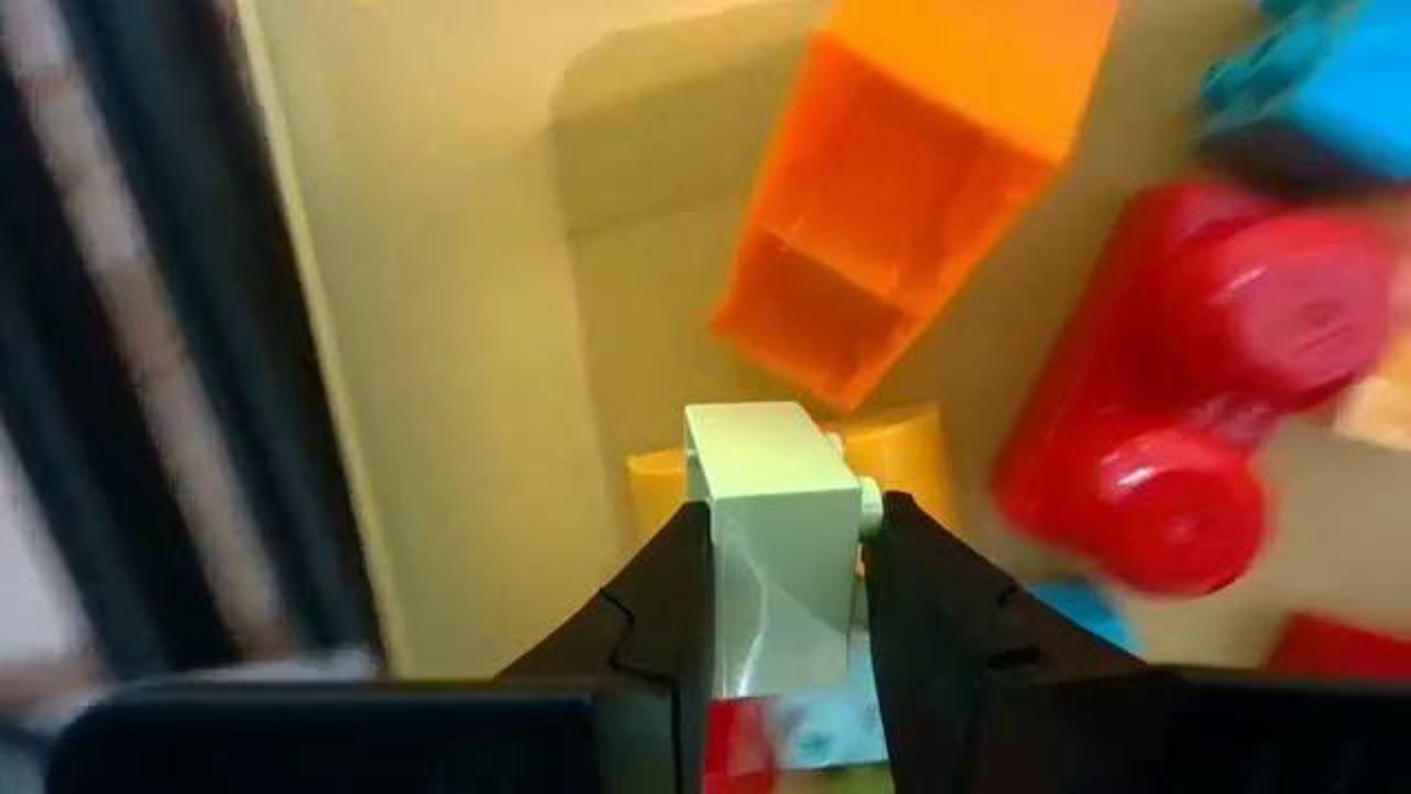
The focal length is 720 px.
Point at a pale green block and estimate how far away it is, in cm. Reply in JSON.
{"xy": [766, 541], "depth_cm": 9.1}
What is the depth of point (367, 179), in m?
0.151
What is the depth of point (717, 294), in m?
0.143
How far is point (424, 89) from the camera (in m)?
0.145
